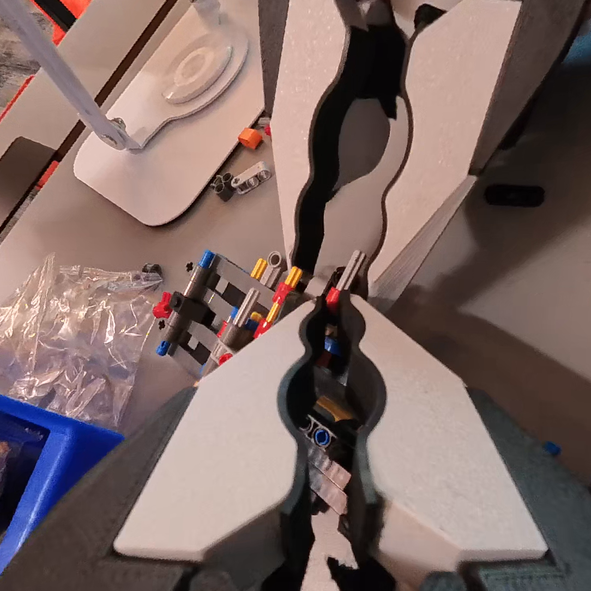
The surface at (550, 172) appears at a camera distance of 18 centimetres.
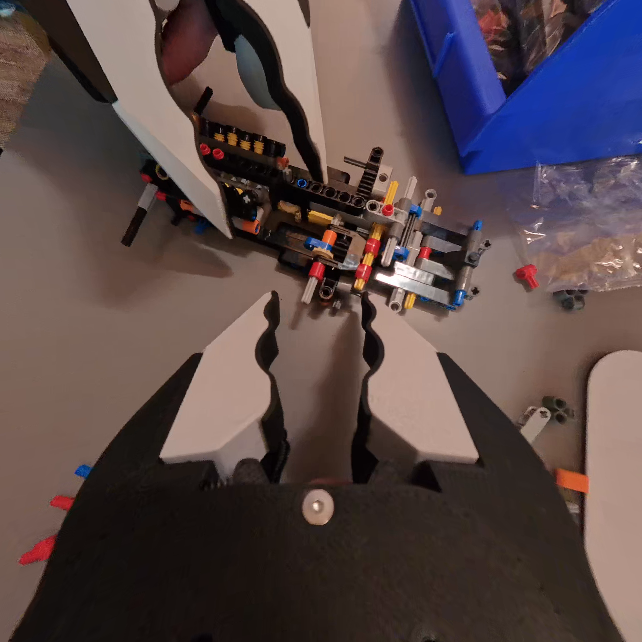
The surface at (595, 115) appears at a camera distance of 15 centimetres.
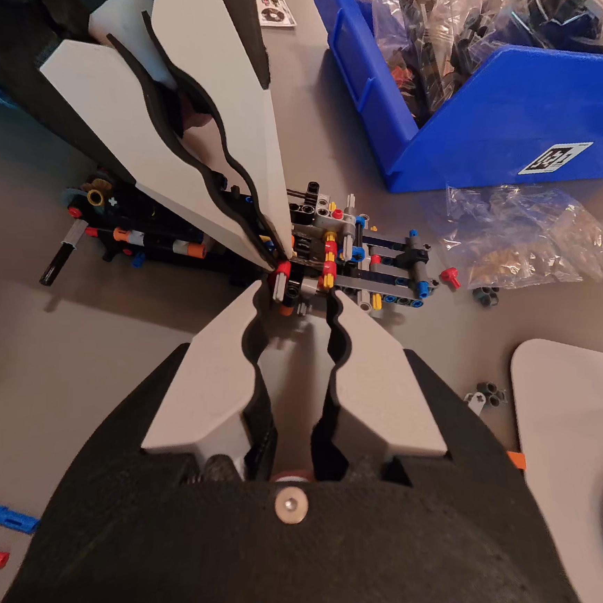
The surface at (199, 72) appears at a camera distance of 10 centimetres.
